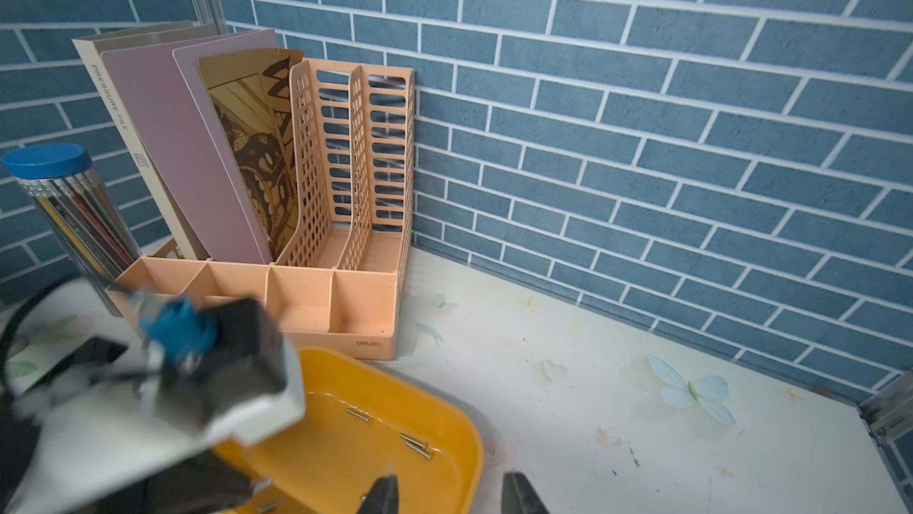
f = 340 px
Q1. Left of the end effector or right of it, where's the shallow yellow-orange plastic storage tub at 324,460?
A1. left

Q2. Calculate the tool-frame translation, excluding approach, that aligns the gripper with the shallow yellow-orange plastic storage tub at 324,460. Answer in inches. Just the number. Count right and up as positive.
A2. -5.0, -8.8

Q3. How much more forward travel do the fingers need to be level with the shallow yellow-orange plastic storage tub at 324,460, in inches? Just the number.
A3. 7.4

